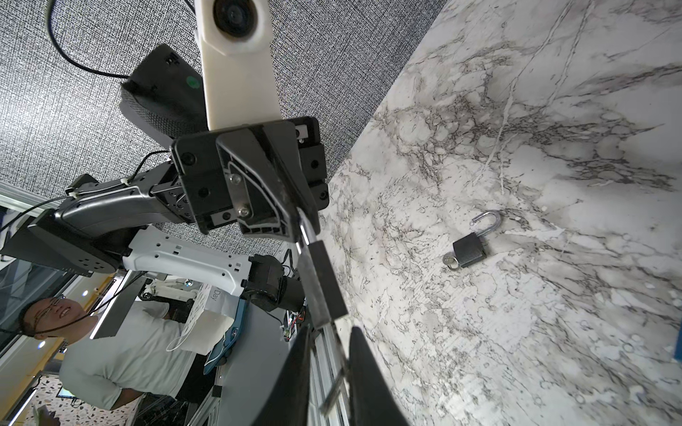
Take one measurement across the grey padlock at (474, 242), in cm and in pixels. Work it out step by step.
Physical size ≈ 8.0 cm
Edge pixels: (453, 269), (498, 213)
Size in pixels = √((498 − 453)² + (269 − 213)²) = 72 px
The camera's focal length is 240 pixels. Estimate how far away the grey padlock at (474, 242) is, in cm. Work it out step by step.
Distance from the camera = focal length × physical size ÷ size in pixels = 240 × 8.0 ÷ 72 = 26.7 cm
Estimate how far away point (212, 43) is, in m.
0.12
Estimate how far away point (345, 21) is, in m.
0.62
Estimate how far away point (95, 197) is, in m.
0.31
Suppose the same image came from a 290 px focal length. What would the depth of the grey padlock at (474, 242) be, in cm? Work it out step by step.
Distance from the camera = focal length × physical size ÷ size in pixels = 290 × 8.0 ÷ 72 = 32.2 cm
